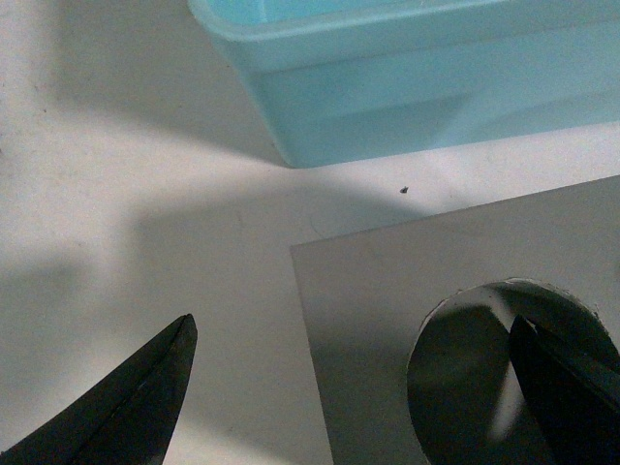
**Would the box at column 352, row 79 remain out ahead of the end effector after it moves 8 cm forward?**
No.

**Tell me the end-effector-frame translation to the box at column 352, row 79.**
0.3 cm right; 5.4 cm up; 3.6 cm forward.

